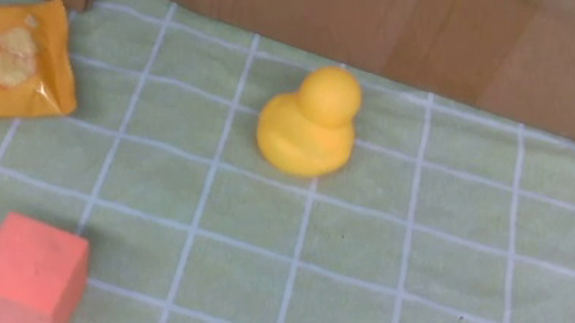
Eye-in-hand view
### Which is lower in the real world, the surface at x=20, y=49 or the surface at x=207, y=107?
surface at x=207, y=107

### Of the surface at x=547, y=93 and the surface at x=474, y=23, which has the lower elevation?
surface at x=547, y=93

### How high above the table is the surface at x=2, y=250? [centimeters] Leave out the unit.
3.6

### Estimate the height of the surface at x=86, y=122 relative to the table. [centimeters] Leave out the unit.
0.0

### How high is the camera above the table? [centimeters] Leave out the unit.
33.6

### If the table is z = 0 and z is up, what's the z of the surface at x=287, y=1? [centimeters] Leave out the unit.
3.0

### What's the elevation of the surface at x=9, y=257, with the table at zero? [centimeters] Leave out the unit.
3.5

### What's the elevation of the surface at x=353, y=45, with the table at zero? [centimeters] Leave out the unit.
1.5

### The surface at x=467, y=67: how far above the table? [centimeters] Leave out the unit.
2.6

